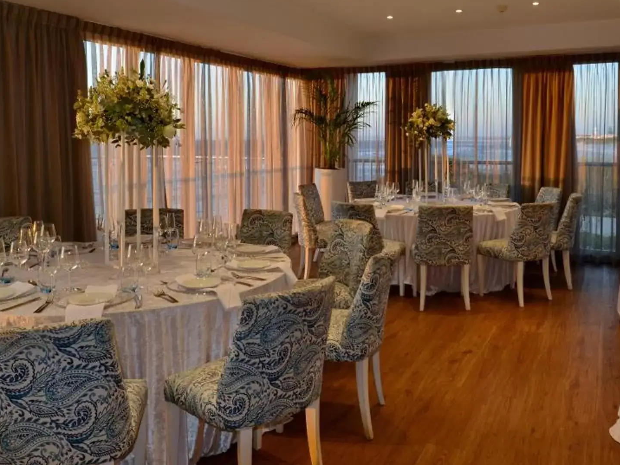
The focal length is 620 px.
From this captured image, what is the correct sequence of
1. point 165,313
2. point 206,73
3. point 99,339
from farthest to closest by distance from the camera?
1. point 206,73
2. point 165,313
3. point 99,339

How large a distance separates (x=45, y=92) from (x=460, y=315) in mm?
4271

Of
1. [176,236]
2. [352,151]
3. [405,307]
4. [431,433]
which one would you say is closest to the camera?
[431,433]

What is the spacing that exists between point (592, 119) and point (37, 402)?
7.53m

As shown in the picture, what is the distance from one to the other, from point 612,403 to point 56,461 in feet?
10.1

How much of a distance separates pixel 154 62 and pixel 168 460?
198 inches

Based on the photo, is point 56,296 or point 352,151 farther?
point 352,151

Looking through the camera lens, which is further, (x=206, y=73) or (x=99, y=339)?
(x=206, y=73)

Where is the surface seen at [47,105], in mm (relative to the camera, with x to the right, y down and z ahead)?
(-2322, -1157, 5695)

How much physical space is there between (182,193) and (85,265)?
3943mm

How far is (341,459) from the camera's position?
3.32 m

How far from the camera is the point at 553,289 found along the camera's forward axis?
664cm

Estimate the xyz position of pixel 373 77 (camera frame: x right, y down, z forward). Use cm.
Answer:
(100, -241, 930)

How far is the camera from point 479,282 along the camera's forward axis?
6482 millimetres

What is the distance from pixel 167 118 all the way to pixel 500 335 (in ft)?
10.7

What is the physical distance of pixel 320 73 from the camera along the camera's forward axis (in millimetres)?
9591

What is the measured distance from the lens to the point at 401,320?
5.69m

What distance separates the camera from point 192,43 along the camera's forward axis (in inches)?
290

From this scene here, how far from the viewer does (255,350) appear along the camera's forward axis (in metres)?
2.55

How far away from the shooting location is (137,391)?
2736 millimetres

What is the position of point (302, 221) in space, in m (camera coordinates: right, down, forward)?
(-0.07, -0.15, 7.34)

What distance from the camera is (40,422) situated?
2.33 meters

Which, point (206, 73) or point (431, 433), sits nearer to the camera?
point (431, 433)
